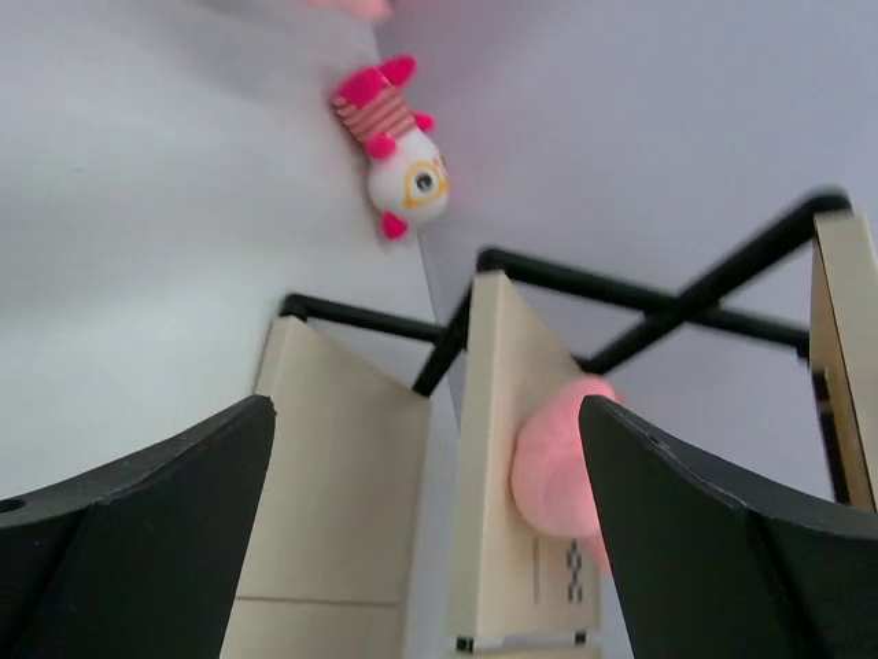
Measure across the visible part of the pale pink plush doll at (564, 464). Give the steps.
True size ≈ 9.2 cm
Endpoints: (558, 537), (571, 383)
Size in pixels = √((571 − 558)² + (537 − 383)²) = 155 px
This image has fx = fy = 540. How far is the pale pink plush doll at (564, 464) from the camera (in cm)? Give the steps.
Depth = focal length × true size / size in pixels = 540 × 9.2 / 155 = 32.1 cm
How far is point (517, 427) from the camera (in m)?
0.36
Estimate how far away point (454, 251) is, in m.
0.74
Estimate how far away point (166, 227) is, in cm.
41.2
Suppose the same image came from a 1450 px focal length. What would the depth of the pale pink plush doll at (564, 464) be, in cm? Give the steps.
Depth = focal length × true size / size in pixels = 1450 × 9.2 / 155 = 86.1 cm
